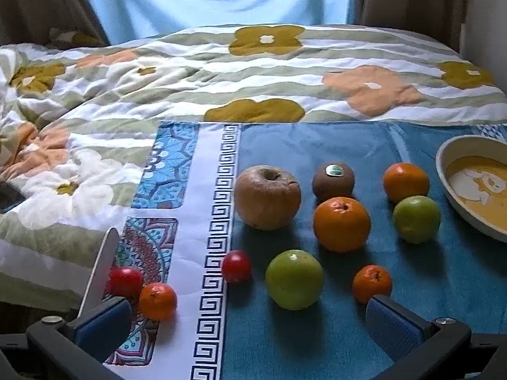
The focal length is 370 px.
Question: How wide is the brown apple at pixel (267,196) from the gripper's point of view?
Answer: The estimated width of the brown apple at pixel (267,196) is 0.071 m.

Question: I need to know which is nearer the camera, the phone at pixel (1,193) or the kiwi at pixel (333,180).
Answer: Of the phone at pixel (1,193) and the kiwi at pixel (333,180), the camera is closer to the kiwi.

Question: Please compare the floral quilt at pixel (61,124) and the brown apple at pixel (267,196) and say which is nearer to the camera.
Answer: Of the two, the floral quilt at pixel (61,124) and the brown apple at pixel (267,196), the one nearest the camera is the brown apple.

